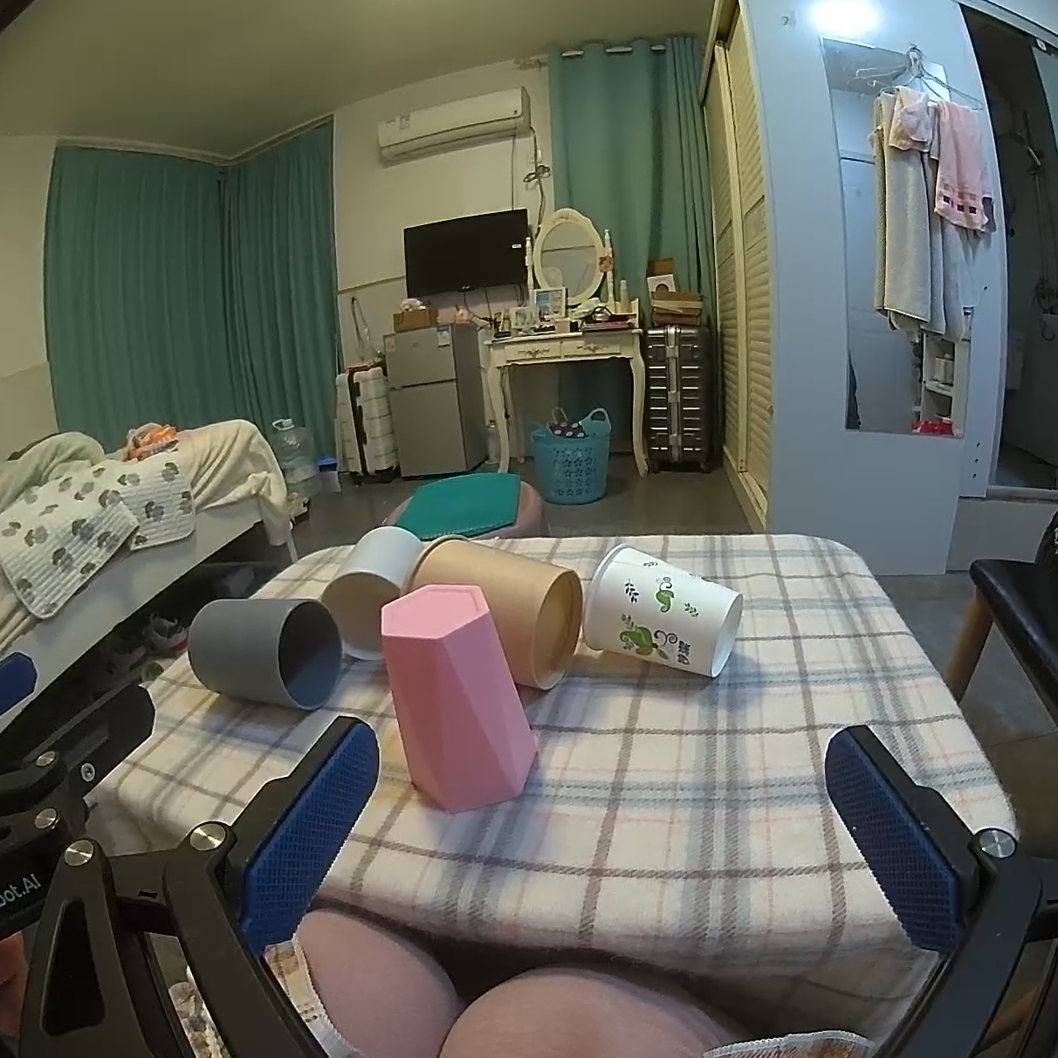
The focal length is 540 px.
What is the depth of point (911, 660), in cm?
31.1
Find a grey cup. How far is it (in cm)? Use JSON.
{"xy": [257, 649], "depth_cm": 27.3}
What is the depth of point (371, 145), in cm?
229.9
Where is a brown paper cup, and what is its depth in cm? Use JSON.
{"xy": [534, 598], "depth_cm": 28.5}
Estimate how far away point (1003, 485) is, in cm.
137.3
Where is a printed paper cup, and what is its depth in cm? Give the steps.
Pixel: (646, 606)
Endpoints: (650, 661), (674, 567)
Apparent size = √((674 - 650)² + (661 - 567)²) = 97 px
Actual size ≈ 5.7 cm
Depth = focal length × actual size / apparent size = 540 × 5.7 / 97 = 31.7 cm
